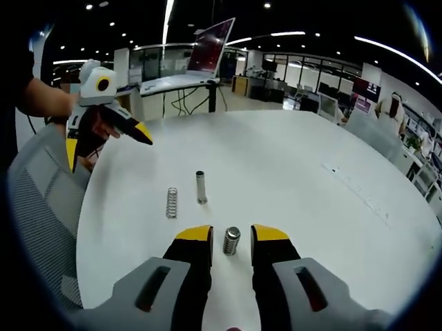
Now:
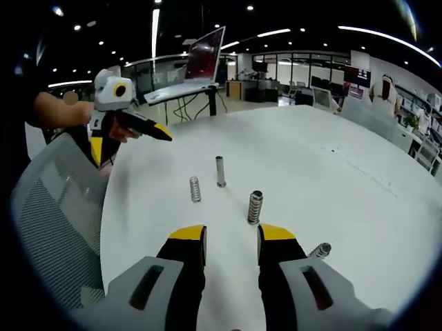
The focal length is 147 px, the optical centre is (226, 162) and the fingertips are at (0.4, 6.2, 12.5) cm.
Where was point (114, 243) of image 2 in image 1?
[89, 246]
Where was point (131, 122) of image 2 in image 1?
[114, 119]
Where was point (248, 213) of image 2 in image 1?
[224, 246]
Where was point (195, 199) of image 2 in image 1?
[171, 214]
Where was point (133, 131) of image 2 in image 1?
[115, 129]
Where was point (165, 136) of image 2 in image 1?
[146, 139]
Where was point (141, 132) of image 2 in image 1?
[123, 131]
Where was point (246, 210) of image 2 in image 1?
[221, 242]
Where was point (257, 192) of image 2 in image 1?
[234, 229]
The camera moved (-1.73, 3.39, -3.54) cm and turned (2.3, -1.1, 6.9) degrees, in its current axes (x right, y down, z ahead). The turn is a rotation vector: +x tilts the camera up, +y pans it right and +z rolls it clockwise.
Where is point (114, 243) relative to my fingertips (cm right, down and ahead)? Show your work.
In image 1: (89, 246)
Lens distortion: too large to triangulate
Depth by eye ≈ 14.8 cm
Right of the camera ≈ -17.2 cm
Down from the camera ≈ 12.4 cm
From the fingertips = (right, down, depth) - fingertips = (-17.2, 12.4, 14.8) - (0.4, 6.2, 12.5) = (-17.6, 6.2, 2.3) cm
Between the fingers? no
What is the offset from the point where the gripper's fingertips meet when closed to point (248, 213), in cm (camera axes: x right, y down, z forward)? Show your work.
In image 1: (224, 246)
Lens distortion: too large to triangulate
Depth by eye ≈ 19.3 cm
Right of the camera ≈ 3.0 cm
Down from the camera ≈ 7.0 cm
From the fingertips = (right, down, depth) - fingertips = (3.0, 7.0, 19.3) - (0.4, 6.2, 12.5) = (2.6, 0.8, 6.8) cm
Between the fingers? no
